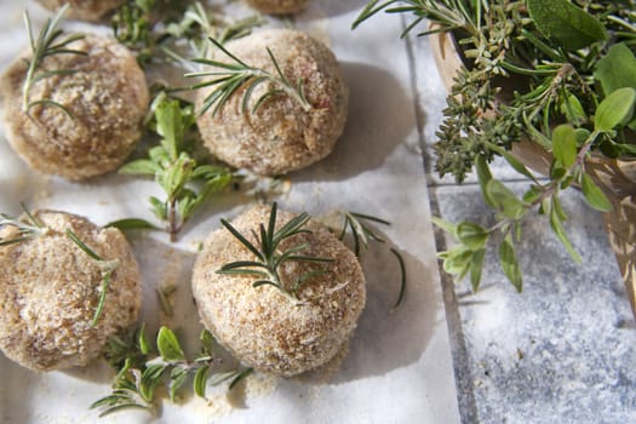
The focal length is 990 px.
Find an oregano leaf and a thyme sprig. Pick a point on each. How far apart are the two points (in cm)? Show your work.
Oregano leaf: pixel (594, 194), depth: about 32.8 cm
Thyme sprig: pixel (160, 371), depth: about 38.9 cm
Offset across the image: about 16.9 cm
Depth offset = 38.9 - 32.8 = 6.1 cm
Straight-line distance = sqrt(offset across the image^2 + depth offset^2) = sqrt(16.9^2 + 6.1^2) = 18.0 cm
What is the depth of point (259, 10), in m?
0.458
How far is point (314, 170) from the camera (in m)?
0.434
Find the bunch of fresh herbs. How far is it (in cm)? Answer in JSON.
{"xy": [177, 165], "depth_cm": 40.7}
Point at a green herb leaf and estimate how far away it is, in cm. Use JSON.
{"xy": [562, 233], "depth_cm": 32.4}
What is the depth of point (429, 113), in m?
0.443
